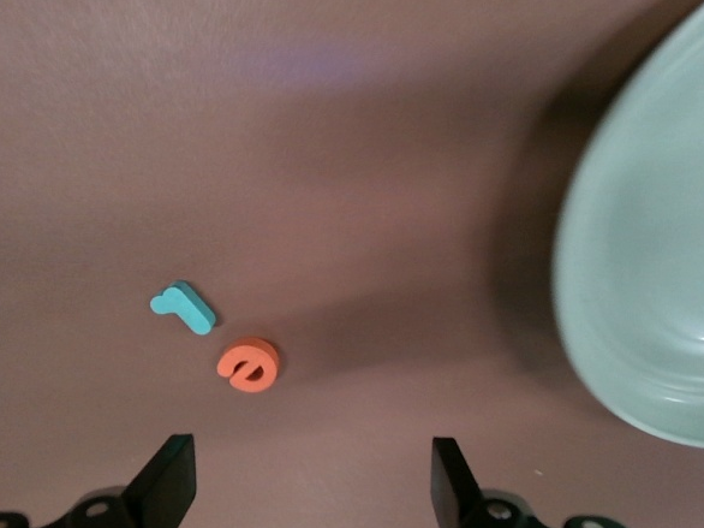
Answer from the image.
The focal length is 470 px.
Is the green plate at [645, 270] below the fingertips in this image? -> No.
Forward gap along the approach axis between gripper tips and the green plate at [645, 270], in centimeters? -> The forward distance from the fingertips along the approach axis to the green plate at [645, 270] is 3.4 cm.
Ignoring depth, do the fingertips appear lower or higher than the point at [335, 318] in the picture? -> In the picture, the fingertips appear lower than the point at [335, 318].
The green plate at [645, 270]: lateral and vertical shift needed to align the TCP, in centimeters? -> Aiming the tool tip at the green plate at [645, 270] without moving forward requires 13.5 cm right and 6.2 cm up.
